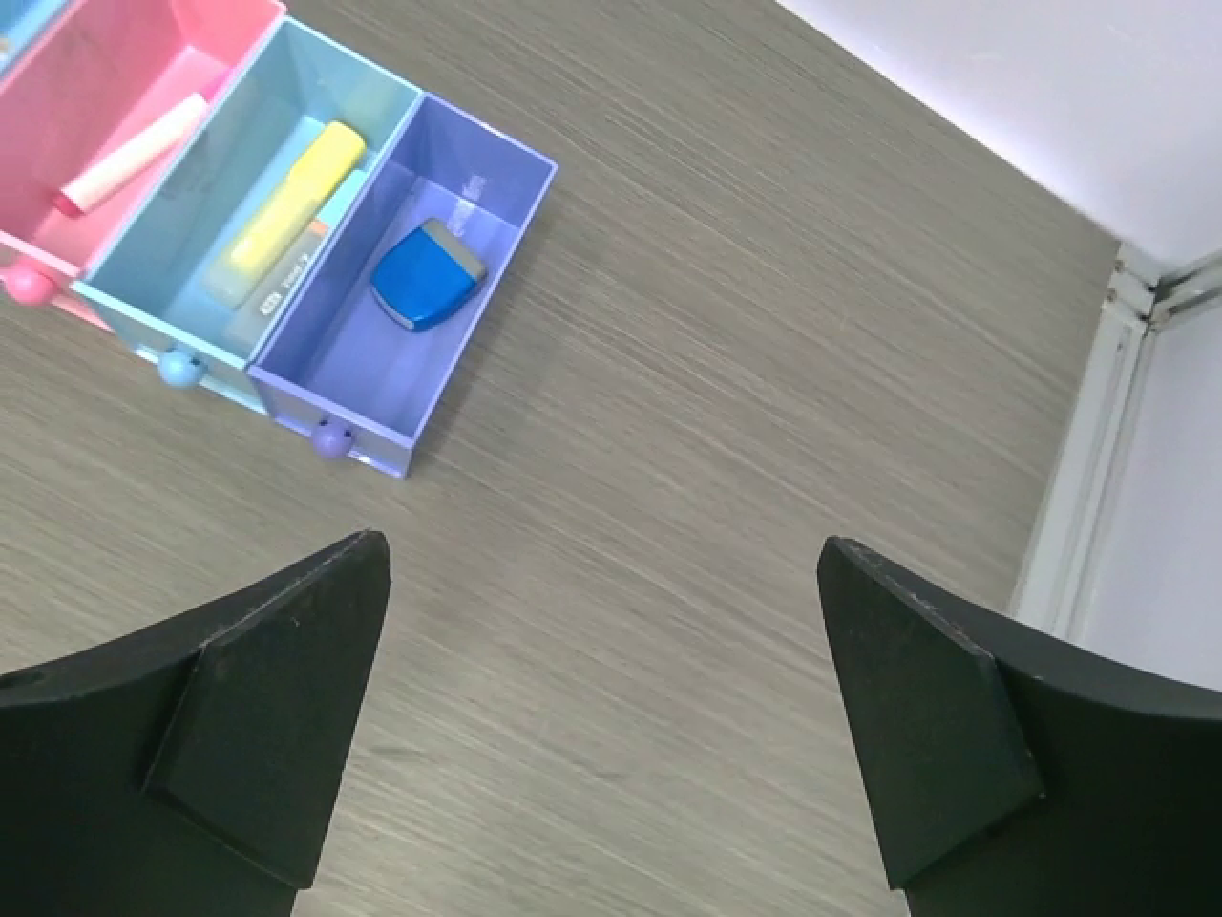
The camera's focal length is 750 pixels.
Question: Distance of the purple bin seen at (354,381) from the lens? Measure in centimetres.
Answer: 39.2

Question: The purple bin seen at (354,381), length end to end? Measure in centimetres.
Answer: 18.0

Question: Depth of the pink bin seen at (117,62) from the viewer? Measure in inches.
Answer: 14.6

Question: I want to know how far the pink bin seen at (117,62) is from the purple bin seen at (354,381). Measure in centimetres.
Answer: 19.4

